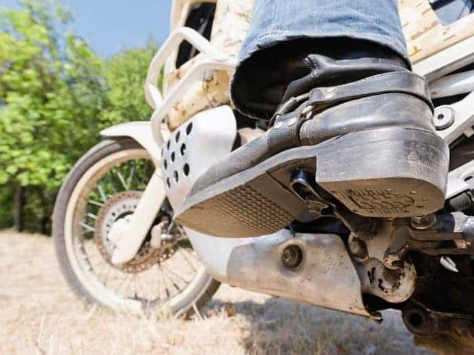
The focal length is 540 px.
### Pick the farther one: the brake rotor or the spot at (255, 261).
the brake rotor

### Does the gap between the lens and the tire exceed 2.8 ft?
yep

### What is the true 3D distance from the brake rotor seen at (145, 250) to the tire seen at (68, 229)?
1.0 ft

### Measure the spot at (199, 18) to the spot at (158, 233), straight line.
2.3 ft

